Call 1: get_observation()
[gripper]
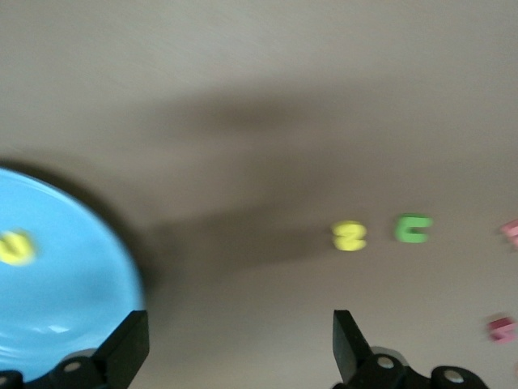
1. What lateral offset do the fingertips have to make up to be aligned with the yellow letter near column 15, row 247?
0.170 m left
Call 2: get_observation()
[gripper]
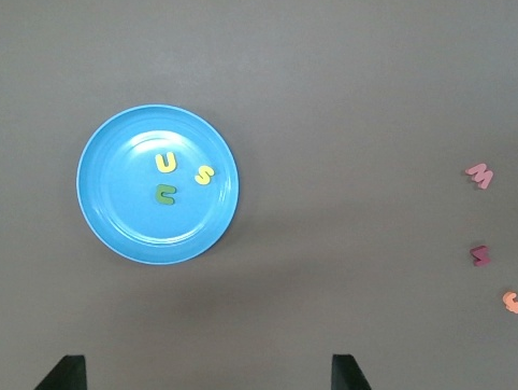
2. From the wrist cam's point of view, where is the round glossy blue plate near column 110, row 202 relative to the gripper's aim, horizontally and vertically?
0.150 m left, 0.034 m up
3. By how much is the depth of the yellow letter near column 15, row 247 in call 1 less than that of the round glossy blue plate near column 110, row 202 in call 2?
0.298 m
